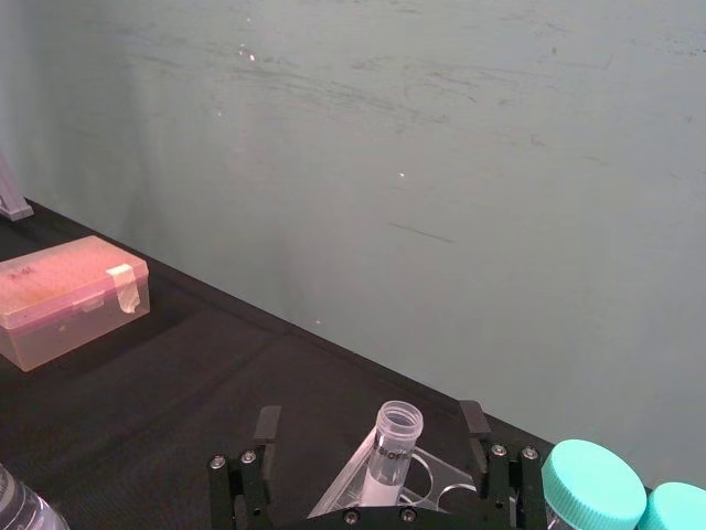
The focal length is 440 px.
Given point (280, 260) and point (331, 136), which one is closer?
point (331, 136)

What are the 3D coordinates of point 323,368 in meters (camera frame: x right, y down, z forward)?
(-0.024, 0.088, 0.374)

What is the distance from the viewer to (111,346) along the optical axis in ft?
1.204

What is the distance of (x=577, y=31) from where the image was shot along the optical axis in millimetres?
510

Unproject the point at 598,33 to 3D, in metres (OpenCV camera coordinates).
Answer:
(0.287, -0.270, 0.500)

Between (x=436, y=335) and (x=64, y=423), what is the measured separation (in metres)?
0.599

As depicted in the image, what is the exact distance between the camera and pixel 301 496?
0.273m

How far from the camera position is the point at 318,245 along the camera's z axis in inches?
32.74

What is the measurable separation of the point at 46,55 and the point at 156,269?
88.5 cm

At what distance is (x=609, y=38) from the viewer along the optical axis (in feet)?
1.631

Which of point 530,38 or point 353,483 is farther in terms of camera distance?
point 530,38

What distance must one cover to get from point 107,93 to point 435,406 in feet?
3.245

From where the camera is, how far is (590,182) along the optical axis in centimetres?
56.3

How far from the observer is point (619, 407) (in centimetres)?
66.8

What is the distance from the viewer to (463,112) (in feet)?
2.000

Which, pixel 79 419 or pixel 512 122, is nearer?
pixel 79 419

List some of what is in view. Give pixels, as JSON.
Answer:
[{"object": "slim clear plastic test tube", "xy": [387, 444]}]

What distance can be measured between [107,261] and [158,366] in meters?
0.106
